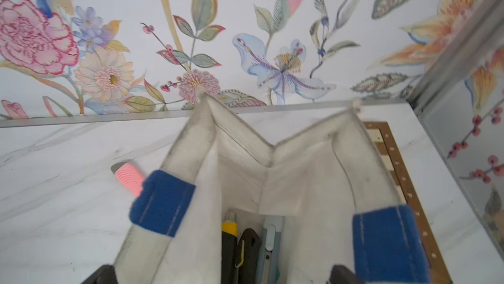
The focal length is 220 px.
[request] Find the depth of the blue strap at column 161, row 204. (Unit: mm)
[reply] around 153 mm
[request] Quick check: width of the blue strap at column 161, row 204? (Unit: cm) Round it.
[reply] around 3 cm
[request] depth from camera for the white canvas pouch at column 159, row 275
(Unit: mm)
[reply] around 151 mm
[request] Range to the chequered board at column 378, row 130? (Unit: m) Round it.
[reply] around 0.38 m
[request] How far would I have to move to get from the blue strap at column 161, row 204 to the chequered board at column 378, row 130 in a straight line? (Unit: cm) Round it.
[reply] around 40 cm
